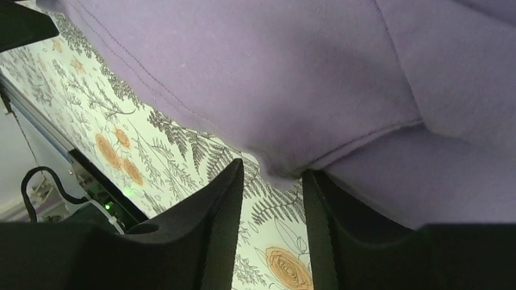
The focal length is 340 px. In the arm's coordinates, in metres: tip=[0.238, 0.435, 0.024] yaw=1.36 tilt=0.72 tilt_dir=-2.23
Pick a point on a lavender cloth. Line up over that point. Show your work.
Lavender cloth: pixel (301, 37)
Where the gripper would land: (272, 166)
Offset right in the picture ≈ 0.017 m
Offset up in the picture ≈ 0.064 m
Picture right, in the arm's axes = (cos(yaw), sin(yaw)) = (cos(1.36), sin(1.36)) = (0.209, 0.978)
Picture up, in the arm's axes = (-sin(yaw), cos(yaw)) = (-0.978, 0.209)
Move = offset right · picture right + offset up · picture up = 0.017 · (0.209, 0.978) + 0.064 · (-0.978, 0.209) = (-0.059, 0.030) m
Goal = tip + move = (0.238, 0.435) + (-0.059, 0.030) = (0.179, 0.465) m
Distance to move = √((-0.059)² + 0.030²) = 0.066 m
Already lined up (within 0.02 m)? 0.066 ≥ 0.02, so no
